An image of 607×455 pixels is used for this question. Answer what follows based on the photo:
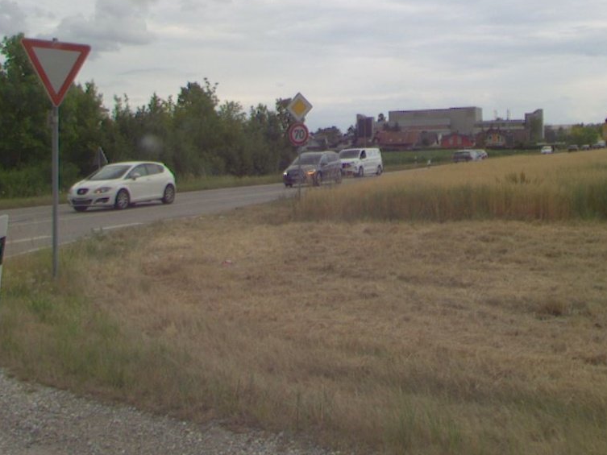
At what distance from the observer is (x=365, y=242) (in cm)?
1335

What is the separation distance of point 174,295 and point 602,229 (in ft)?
29.6

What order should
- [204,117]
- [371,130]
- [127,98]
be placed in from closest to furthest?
[127,98] → [204,117] → [371,130]

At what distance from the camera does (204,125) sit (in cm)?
5855

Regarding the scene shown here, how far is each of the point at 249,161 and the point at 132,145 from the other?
43.8 feet

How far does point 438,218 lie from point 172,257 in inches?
266

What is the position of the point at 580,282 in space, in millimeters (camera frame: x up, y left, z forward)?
(-621, -3324, 9425)

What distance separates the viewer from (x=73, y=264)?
32.2ft

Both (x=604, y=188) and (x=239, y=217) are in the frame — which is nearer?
(x=604, y=188)

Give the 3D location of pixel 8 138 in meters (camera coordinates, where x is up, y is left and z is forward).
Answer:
(4.70, 16.03, 43.55)

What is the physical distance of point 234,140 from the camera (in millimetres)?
59424

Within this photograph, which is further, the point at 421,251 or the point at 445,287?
the point at 421,251

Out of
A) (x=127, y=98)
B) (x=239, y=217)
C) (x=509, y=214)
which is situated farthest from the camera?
(x=127, y=98)

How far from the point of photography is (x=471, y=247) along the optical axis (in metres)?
12.1

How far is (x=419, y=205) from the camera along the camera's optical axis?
17.4 metres

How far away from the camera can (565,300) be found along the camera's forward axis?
799cm

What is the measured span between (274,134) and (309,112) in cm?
4589

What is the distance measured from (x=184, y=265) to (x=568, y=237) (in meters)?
6.63

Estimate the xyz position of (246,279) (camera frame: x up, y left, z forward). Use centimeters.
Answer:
(-60, 70, 990)

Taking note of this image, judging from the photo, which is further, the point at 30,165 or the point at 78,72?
the point at 30,165

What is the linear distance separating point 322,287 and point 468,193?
8.33 m

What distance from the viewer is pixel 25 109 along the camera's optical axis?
42.8 m

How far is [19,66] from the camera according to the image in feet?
136
